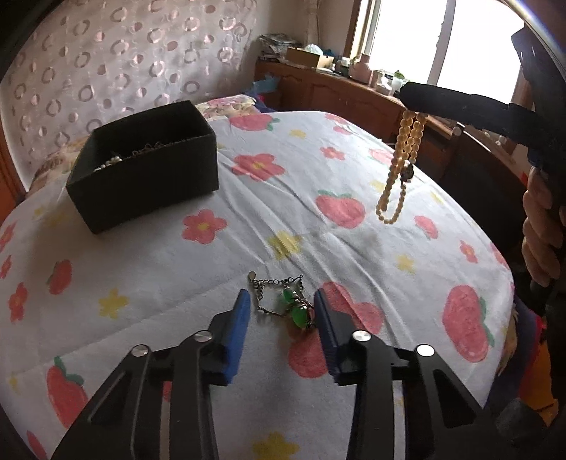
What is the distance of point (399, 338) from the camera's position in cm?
12.1

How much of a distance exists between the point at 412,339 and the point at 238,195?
0.594 ft

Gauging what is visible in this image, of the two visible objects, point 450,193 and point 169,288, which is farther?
point 450,193

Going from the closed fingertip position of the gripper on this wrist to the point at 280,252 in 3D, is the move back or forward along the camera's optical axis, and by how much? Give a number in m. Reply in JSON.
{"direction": "forward", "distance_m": 0.023}

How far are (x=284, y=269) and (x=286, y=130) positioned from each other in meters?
0.23

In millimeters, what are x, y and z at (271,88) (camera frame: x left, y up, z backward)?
(96, 1264, -1487)

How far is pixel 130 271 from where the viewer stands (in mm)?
125

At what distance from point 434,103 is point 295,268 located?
14.0 centimetres

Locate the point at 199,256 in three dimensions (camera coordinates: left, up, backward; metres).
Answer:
(0.058, -0.011, -0.143)

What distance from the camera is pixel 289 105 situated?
5.139ft

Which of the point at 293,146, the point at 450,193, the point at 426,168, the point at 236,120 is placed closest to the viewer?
the point at 293,146

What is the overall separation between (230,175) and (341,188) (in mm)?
114

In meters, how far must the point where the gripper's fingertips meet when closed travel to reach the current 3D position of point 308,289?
0.02

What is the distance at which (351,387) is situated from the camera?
0.328ft

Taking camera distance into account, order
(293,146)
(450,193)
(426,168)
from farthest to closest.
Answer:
(426,168), (450,193), (293,146)

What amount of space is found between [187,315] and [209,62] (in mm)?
2080

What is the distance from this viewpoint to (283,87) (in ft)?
4.96

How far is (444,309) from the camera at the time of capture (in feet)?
0.45

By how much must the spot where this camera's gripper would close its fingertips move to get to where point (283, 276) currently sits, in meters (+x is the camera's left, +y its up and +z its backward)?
(-0.001, 0.011, -0.011)

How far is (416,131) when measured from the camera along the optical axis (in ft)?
0.34

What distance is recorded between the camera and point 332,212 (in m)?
0.19

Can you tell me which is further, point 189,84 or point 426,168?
point 189,84

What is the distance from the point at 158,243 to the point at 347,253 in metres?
0.14

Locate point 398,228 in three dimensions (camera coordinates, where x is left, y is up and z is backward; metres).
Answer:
(-0.112, 0.012, -0.190)

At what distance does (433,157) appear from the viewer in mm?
914

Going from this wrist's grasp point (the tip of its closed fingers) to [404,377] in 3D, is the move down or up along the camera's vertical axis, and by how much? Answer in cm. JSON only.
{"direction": "down", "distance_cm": 1.6}
